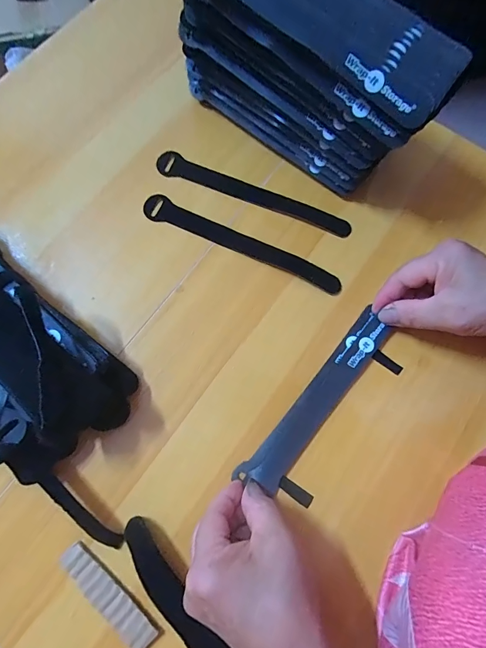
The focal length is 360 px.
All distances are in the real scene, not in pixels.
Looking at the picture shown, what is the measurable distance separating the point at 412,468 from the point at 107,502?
0.24m

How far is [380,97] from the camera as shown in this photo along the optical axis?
0.25 meters

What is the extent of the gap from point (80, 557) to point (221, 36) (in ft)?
1.36

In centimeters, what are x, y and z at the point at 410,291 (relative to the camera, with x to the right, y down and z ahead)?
(13.9, -2.7, 30.0)

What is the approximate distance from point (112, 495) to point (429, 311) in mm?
282

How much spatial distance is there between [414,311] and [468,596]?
18.0cm

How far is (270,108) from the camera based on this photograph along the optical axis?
31.7cm

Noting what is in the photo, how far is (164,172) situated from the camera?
0.36 m

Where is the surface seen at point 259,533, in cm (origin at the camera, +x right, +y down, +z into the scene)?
(1.0, 13.6, 23.4)

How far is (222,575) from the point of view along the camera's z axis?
21.0 cm

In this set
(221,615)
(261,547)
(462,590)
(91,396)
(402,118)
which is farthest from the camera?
(91,396)

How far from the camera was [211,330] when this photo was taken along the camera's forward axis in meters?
0.32

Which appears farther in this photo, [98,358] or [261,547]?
[98,358]

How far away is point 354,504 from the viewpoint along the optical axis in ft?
0.94

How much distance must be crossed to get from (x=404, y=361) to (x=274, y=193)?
0.20 m

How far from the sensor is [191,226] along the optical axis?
1.127ft

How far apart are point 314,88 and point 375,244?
0.469ft

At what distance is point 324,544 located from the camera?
27.6cm

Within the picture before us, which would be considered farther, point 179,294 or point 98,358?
point 179,294

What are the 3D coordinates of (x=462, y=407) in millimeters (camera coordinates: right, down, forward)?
(186, 70, 305)

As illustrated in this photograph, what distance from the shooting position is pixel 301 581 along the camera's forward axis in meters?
0.21

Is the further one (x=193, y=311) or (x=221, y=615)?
(x=193, y=311)

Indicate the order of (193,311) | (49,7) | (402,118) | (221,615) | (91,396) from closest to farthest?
(221,615)
(402,118)
(91,396)
(193,311)
(49,7)
